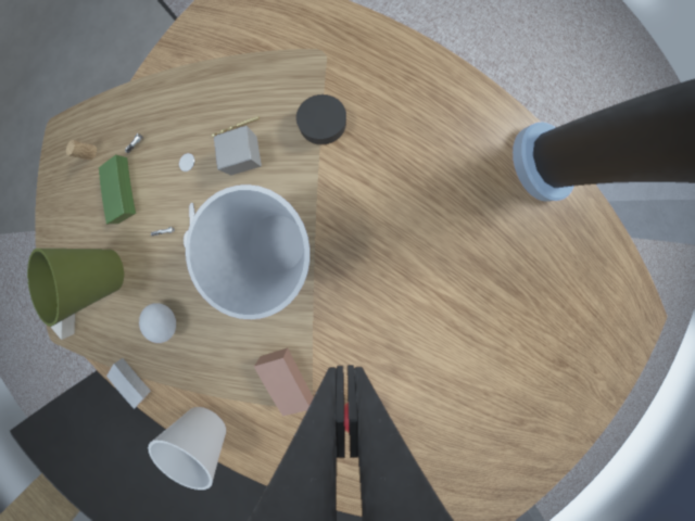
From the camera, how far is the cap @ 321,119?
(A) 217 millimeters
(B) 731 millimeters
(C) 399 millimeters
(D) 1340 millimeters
(A)

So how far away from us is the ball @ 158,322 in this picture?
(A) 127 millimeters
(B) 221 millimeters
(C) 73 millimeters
(B)

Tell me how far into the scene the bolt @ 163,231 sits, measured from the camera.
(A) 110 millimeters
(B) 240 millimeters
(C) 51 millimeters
(B)

